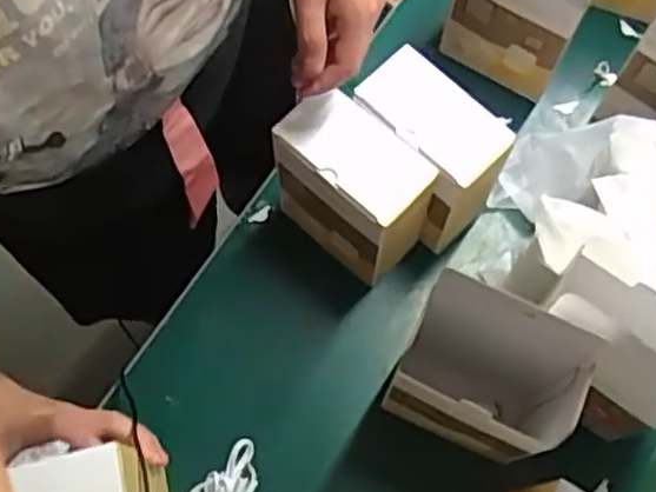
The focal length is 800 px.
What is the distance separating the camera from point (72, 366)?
3.681 feet

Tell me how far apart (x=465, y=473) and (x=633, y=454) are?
0.490 feet

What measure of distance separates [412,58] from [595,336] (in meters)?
0.270

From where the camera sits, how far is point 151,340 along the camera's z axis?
0.728 meters

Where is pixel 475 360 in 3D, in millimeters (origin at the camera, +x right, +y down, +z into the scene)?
(129, 101, 695)

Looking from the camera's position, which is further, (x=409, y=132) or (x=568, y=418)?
(x=409, y=132)

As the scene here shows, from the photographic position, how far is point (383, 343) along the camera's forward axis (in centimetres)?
72.8

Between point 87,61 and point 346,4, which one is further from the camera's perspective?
point 346,4

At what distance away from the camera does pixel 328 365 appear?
725 mm

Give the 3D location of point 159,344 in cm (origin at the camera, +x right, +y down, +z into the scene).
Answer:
(-15.2, 8.9, 72.7)

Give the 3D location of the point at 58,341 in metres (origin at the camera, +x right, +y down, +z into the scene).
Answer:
(-0.372, 0.133, 1.117)

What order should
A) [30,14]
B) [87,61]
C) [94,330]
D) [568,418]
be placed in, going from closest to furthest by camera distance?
[30,14], [87,61], [568,418], [94,330]

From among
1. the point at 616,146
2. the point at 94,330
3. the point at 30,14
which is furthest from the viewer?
the point at 94,330

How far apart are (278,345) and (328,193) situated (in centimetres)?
17.4

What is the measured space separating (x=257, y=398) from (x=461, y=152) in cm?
28.4

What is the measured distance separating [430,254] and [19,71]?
0.467 meters

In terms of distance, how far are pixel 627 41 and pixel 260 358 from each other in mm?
498

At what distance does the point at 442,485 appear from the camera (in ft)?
2.265

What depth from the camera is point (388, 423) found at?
2.303 feet

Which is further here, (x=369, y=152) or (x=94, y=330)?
(x=94, y=330)

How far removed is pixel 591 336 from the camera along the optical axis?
1.657 ft

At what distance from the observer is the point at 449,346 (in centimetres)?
69.2

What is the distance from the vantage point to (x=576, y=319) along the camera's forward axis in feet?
1.667
